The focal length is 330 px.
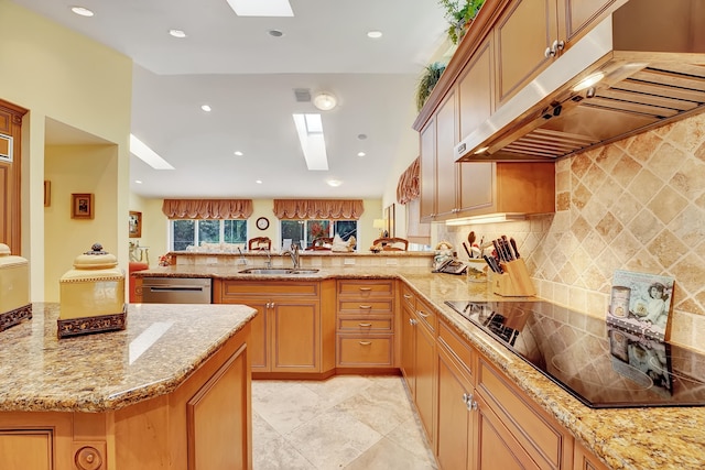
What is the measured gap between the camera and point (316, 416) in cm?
216

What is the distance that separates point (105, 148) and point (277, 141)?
2.95m

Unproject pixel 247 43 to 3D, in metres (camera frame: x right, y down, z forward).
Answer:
(-0.99, -1.80, 3.09)

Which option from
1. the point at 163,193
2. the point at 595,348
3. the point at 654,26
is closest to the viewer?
the point at 654,26

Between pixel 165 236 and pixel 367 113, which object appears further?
pixel 165 236

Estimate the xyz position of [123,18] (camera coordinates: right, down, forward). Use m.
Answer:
(-1.91, -1.81, 2.75)

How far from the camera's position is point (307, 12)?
256 centimetres

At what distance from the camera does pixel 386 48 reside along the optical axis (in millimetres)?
3199

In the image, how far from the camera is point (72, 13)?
273cm

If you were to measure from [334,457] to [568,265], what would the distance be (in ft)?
5.07

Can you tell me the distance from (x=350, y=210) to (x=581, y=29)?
337 inches

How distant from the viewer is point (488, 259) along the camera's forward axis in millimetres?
1913

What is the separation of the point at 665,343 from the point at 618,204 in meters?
0.51

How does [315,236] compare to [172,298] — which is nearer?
[172,298]

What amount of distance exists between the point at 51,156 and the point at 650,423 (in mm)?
4893

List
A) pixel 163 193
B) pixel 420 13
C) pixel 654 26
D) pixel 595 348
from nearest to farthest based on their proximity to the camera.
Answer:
pixel 654 26
pixel 595 348
pixel 420 13
pixel 163 193

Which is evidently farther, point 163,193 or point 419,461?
point 163,193

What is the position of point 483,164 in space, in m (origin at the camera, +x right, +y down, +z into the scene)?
(0.68, -0.37, 1.71)

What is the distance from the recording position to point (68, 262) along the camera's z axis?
3.47 m

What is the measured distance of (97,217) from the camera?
3.46m

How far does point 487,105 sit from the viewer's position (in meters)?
1.60

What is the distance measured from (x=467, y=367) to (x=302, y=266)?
7.14ft

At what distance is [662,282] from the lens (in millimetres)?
1053
